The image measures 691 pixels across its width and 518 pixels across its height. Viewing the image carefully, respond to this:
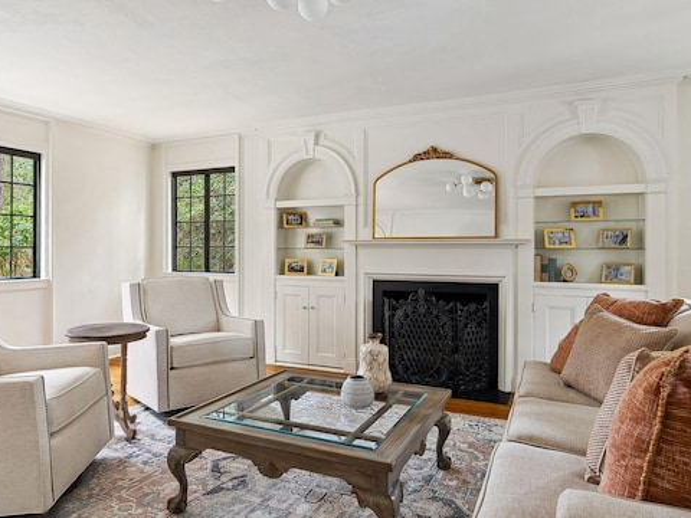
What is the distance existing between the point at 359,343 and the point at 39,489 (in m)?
2.95

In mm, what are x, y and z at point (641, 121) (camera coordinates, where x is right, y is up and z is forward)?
(2148, 1002, 3811)

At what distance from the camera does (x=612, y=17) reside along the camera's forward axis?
9.22 ft

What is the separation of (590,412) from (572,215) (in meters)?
2.36

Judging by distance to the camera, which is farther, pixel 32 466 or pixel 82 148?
pixel 82 148

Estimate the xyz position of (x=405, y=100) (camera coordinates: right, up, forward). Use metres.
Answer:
(0.49, 1.33, 4.23)

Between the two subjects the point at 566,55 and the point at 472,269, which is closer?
the point at 566,55

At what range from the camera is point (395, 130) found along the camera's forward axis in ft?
14.7

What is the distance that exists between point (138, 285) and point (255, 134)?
2.07 meters

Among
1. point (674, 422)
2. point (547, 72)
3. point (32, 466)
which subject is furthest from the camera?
point (547, 72)

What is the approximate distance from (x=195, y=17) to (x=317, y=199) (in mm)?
2361

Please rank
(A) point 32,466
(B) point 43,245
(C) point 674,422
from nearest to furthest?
1. (C) point 674,422
2. (A) point 32,466
3. (B) point 43,245

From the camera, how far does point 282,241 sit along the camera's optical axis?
201 inches

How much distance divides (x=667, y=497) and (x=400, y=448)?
91cm

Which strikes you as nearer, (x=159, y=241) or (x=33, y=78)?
(x=33, y=78)

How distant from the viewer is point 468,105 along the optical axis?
422 cm

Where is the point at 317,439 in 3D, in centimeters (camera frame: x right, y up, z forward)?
(-11, -68, 188)

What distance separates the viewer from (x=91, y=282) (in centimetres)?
485

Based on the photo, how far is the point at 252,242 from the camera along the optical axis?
5.05 metres

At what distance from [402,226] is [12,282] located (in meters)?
3.42

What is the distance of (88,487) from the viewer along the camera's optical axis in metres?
2.30

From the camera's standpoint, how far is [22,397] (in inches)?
76.4

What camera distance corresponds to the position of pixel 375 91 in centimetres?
399
